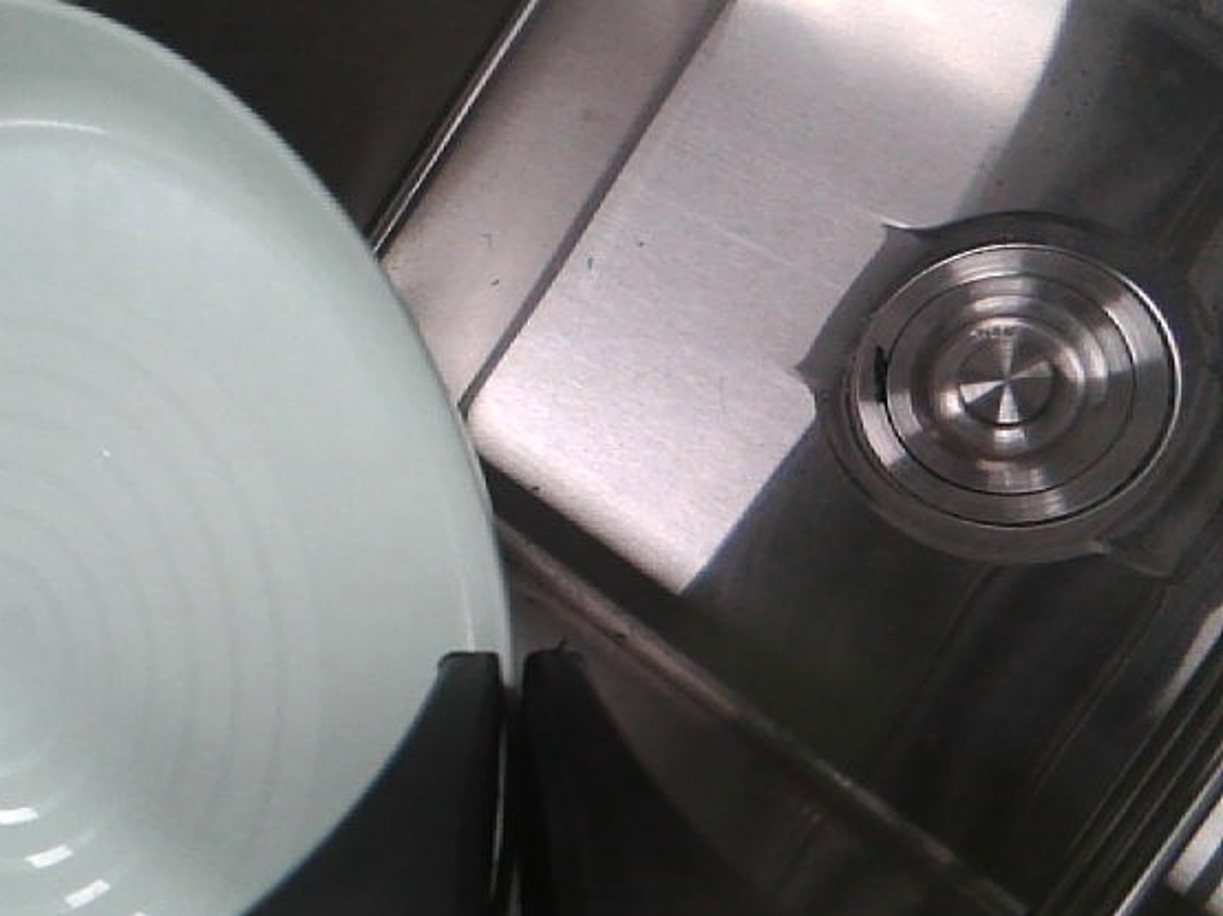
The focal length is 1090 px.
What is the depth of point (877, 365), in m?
0.45
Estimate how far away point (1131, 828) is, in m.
0.22
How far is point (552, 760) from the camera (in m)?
0.09
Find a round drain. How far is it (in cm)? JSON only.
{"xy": [1014, 378], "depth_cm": 42.8}
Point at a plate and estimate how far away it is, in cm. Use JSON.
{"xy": [151, 528], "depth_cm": 15.9}
